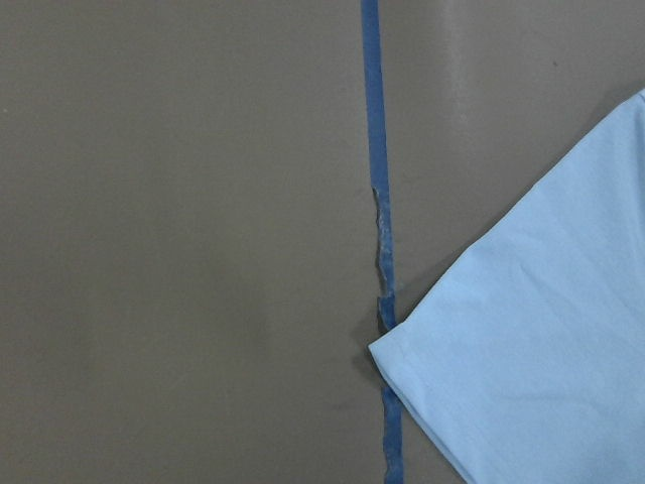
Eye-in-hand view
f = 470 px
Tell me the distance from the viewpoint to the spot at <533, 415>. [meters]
roughly 0.251 m

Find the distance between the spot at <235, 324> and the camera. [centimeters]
roughly 22.5 cm

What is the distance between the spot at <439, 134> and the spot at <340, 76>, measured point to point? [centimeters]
roughly 6.5 cm

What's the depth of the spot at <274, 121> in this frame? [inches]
roughly 9.6 in

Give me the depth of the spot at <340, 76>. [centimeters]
roughly 25.7 cm

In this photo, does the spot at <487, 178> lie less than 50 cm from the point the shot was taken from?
yes

